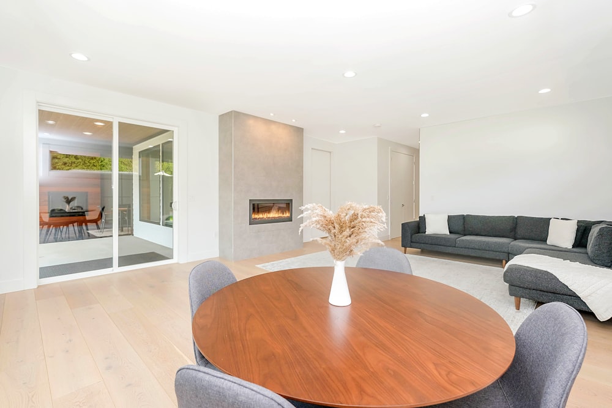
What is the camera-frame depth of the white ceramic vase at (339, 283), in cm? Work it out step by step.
Edge pixels: (340, 260), (339, 306)
True size across the view ≈ 19.3 cm
Size in pixels = √((340 - 339)² + (306 - 260)²) = 46 px
Focal length ≈ 280 px
Distance from the camera = focal length · true size / size in pixels = 280 · 19.3 / 46 = 117.5 cm
